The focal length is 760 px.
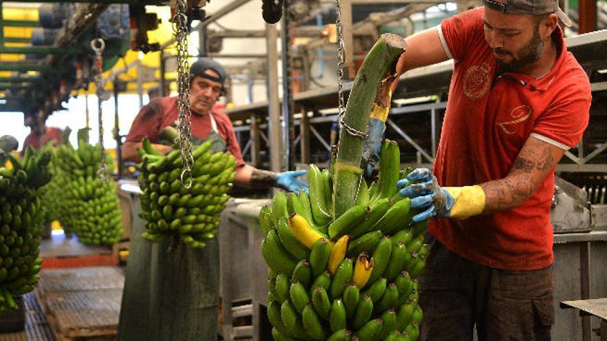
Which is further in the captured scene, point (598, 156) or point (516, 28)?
point (598, 156)

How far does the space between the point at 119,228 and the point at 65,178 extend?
751mm

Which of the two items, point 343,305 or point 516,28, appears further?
point 516,28

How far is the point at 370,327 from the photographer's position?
73.3 inches

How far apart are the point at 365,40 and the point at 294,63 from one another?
1.79 metres

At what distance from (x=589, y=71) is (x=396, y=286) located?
2.32 meters

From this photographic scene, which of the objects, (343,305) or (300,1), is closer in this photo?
(343,305)

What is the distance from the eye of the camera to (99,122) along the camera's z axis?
4.57m

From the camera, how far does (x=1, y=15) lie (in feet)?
20.4

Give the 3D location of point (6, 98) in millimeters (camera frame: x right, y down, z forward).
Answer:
(-3977, -970, 10242)

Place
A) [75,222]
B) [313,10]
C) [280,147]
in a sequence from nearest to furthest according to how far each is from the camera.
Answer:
[280,147] < [75,222] < [313,10]

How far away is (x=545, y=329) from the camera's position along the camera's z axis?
255 centimetres

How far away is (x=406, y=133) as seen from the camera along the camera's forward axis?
17.7 ft

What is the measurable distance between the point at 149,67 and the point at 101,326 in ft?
24.7

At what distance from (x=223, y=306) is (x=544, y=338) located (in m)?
2.86

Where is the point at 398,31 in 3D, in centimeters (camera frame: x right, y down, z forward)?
(131, -192, 1054)

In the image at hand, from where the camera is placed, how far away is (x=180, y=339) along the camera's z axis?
4055 millimetres

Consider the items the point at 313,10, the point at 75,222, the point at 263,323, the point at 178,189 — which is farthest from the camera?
the point at 313,10

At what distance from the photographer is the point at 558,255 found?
3420mm

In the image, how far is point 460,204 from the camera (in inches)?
86.1

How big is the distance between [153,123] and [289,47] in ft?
3.73

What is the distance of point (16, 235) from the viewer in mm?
3918

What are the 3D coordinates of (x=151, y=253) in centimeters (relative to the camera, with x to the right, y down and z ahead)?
(-84, 46, 423)
